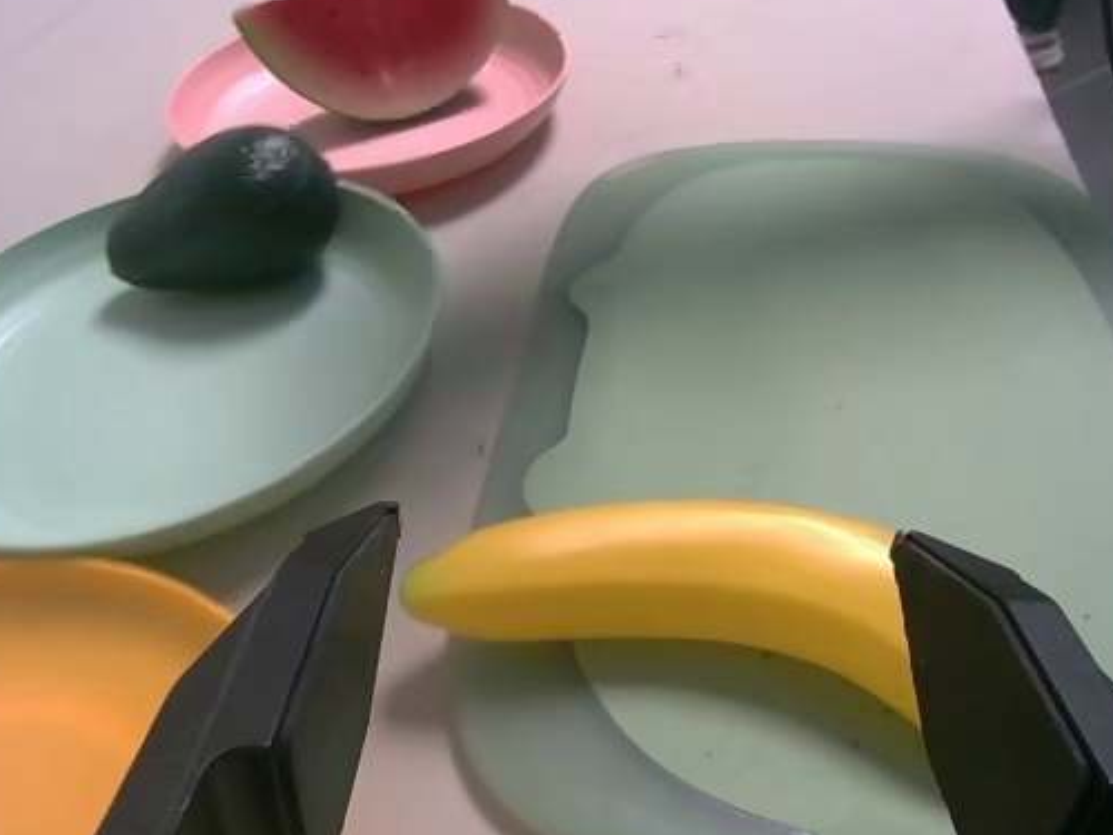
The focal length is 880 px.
What does the dark green oval toy avocado measure across? Reply in plain English.

I'd say 7.9 cm.

Distance, the banana at <793, 582> to the mint green plate at <56, 408>? Reply in plain English.

About 26.6 cm, straight-line.

Which of the mint green plate at <56, 408> and the banana is the camera farther from? Reply in plain English.

The more distant is the mint green plate.

What distance separates the dark green oval toy avocado from the camera? Reply in plain English.

Around 32.2 cm.

